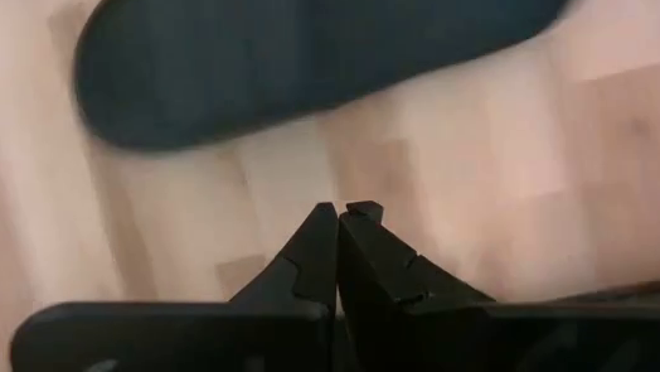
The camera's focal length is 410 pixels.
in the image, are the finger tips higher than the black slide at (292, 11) no
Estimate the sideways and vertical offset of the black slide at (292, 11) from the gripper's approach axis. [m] 0.012 m to the left, then 0.047 m up
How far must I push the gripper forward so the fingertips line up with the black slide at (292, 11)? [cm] 10.8 cm
